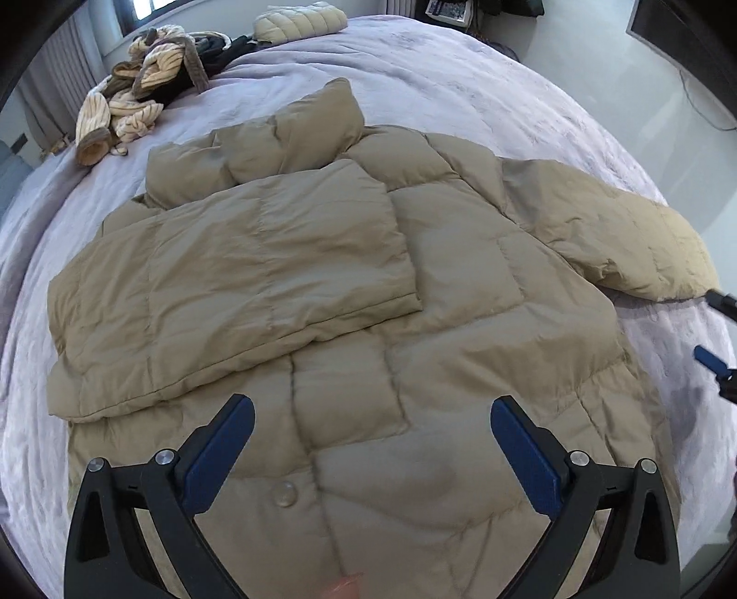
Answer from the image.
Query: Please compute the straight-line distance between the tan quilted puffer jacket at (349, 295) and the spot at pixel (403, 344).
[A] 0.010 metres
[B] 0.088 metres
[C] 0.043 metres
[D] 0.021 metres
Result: [C]
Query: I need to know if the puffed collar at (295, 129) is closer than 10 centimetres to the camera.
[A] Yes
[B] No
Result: [B]
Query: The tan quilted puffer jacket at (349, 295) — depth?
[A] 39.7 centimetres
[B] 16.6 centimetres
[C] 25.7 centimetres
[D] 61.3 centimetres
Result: [B]
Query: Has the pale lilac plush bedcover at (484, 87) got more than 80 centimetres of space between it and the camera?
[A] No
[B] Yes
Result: [A]
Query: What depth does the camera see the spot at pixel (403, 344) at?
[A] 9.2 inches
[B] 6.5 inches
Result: [B]
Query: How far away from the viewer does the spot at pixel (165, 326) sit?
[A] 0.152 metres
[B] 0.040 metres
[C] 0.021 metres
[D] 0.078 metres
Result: [A]
